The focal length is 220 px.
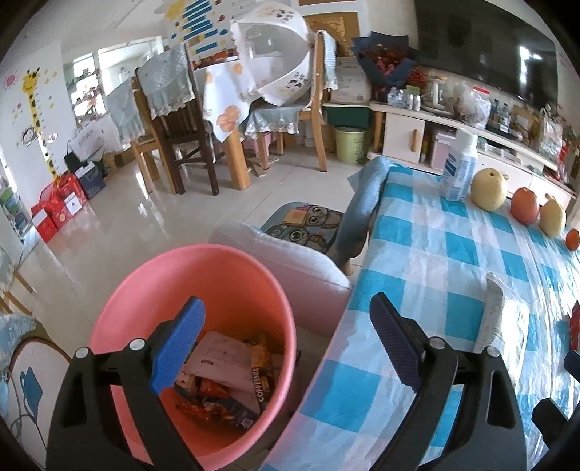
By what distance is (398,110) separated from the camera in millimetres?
1019

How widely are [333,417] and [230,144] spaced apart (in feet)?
4.129

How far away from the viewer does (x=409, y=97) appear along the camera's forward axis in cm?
94.7

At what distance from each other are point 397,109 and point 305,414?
4.520ft

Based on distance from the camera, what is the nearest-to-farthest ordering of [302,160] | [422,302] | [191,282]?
1. [422,302]
2. [191,282]
3. [302,160]

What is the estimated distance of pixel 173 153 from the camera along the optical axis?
1.256 meters

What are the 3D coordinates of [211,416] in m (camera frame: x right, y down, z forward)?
(-0.099, 0.234, 0.203)

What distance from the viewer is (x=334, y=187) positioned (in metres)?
1.258

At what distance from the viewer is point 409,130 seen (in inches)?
42.40

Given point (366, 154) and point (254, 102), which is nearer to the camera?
point (254, 102)

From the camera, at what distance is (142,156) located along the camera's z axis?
1486mm

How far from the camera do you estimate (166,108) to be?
90.2 cm

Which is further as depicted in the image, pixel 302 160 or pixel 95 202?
pixel 95 202

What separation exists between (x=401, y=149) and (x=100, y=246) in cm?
210.0

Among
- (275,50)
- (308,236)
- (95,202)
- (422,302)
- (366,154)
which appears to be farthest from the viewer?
(95,202)

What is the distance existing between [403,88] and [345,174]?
2.332 feet

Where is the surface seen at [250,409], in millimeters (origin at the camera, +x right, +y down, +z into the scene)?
(-54, 241, 236)

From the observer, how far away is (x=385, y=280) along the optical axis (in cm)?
23.1

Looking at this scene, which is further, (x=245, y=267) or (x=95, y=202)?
(x=95, y=202)

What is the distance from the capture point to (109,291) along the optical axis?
0.840 metres

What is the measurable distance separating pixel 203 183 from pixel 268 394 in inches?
59.82

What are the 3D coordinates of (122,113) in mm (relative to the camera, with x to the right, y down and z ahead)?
(-1096, -804, 987)

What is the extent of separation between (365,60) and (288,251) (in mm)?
1321
